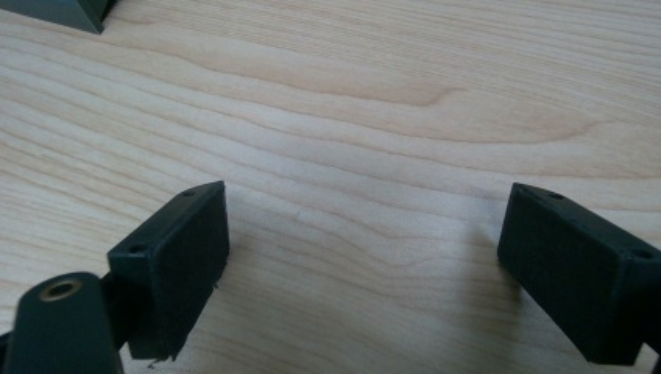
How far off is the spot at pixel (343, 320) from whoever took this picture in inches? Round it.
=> 4 inches
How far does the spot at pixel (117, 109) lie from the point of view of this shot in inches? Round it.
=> 5 inches
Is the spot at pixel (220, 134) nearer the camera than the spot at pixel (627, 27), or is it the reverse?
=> the spot at pixel (220, 134)
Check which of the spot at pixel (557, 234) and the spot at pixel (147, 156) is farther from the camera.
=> the spot at pixel (147, 156)
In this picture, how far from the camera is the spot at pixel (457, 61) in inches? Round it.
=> 5 inches
